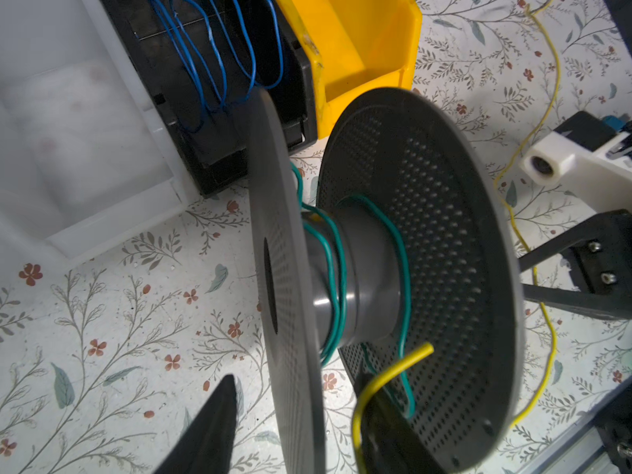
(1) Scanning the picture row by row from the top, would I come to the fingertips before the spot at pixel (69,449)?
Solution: Yes.
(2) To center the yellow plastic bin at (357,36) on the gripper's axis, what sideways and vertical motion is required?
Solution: You'd move 7.4 centimeters right and 14.3 centimeters up.
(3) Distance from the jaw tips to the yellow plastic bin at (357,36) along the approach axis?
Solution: About 30.3 centimeters, forward only.
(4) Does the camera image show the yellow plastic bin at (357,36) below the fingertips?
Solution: No.
